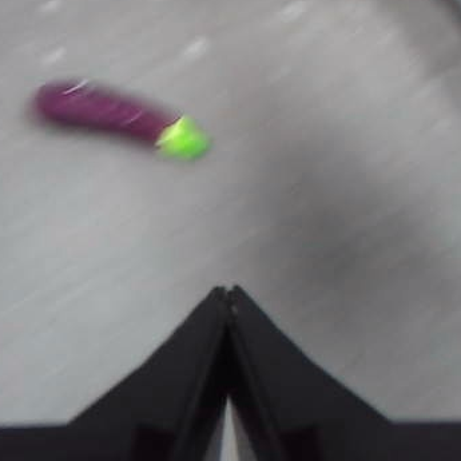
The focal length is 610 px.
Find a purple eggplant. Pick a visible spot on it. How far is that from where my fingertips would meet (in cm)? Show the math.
Where the fingertips would meet: pixel (231, 329), depth ≈ 12.3 cm
Purple eggplant: pixel (78, 103), depth ≈ 51.7 cm
Ahead = object depth - fingertip depth = 51.7 - 12.3 = 39.4 cm
Right of the fingertips ≈ -12.7 cm
Down from the fingertips ≈ -9.8 cm
Straight-line distance = √(ahead² + right² + down²) = √(39.4² + (-12.7)² + (-9.8)²) = 42.5 cm
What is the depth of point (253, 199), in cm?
47.3
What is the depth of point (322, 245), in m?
0.441
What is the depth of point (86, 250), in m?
0.495
